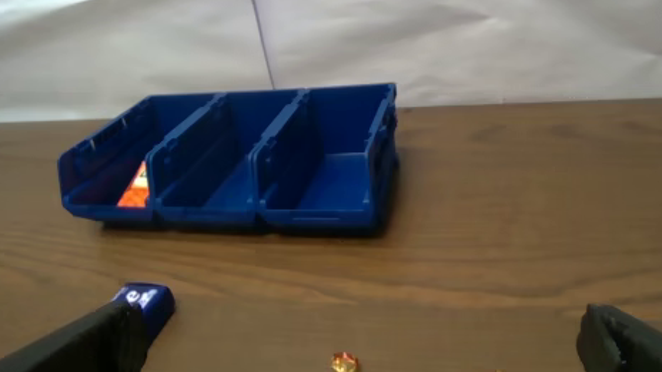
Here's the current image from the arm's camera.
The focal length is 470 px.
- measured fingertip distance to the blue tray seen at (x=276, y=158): 31.6cm.
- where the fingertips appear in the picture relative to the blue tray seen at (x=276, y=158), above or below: Below.
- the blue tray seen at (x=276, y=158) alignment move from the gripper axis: Left 8.4cm, then down 11.5cm.
